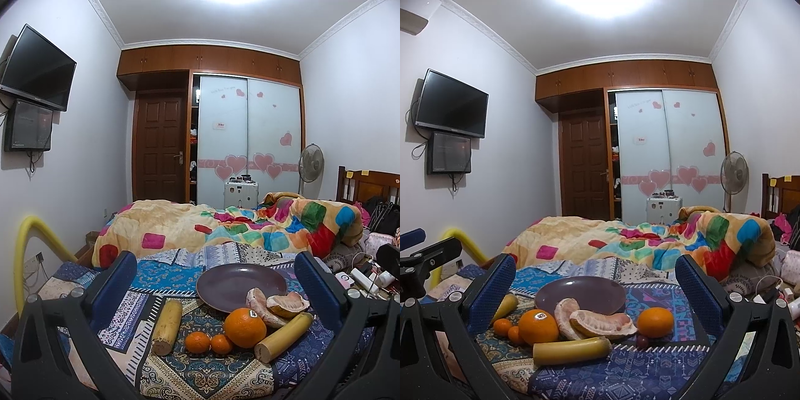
From this vantage point, how far off is the point at (190, 256)? No need to be exact. Tell me briefly.
Answer: I'd estimate 2 ft.
The dark purple plate located at (241, 285) further away than the point at (251, 43)? Yes or no?
Answer: no
In terms of distance to the camera, which is greater: the point at (338, 58) or the point at (109, 165)? Tell me briefly.
Answer: The point at (109, 165), I'd say.
Find which of the point at (238, 349) and the point at (165, 60) lies farther from the camera. Tell me briefly.
Answer: I think the point at (165, 60).
